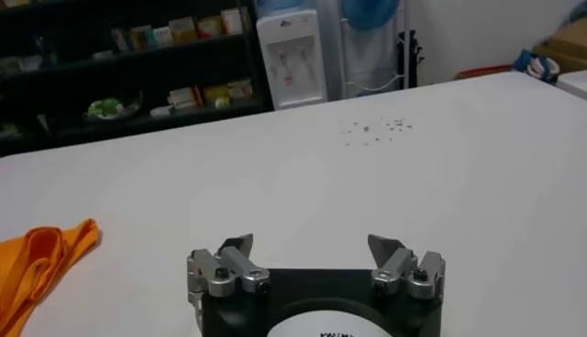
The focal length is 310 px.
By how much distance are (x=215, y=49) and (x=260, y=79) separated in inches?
12.70

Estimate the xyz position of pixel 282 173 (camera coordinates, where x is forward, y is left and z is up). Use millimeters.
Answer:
(452, 22, -2)

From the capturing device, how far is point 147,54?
1637mm

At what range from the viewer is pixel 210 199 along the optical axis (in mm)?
430

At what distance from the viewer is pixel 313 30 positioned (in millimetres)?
1436

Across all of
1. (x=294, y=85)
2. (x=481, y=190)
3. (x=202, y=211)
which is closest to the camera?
(x=481, y=190)

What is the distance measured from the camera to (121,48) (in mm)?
1816

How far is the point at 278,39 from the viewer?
1.454 m

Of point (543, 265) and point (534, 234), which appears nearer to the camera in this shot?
point (543, 265)

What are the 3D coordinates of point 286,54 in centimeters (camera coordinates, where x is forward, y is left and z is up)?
(151.0, 5.1, 58.5)

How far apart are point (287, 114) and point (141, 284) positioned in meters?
0.420

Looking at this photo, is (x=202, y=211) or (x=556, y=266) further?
(x=202, y=211)

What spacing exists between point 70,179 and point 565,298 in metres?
0.717

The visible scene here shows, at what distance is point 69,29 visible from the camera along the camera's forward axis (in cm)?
182.1

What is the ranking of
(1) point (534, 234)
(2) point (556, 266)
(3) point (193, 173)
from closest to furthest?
(2) point (556, 266)
(1) point (534, 234)
(3) point (193, 173)

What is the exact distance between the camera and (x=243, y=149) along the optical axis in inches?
21.15

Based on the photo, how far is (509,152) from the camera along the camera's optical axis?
39.7 centimetres

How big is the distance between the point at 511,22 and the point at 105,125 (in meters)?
2.472

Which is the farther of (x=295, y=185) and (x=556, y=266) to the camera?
(x=295, y=185)

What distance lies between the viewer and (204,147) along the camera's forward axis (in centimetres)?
57.3

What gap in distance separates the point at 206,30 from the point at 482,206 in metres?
1.762

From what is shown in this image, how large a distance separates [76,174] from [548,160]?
76.0cm

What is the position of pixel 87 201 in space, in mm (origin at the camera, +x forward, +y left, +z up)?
(487, 338, -47)
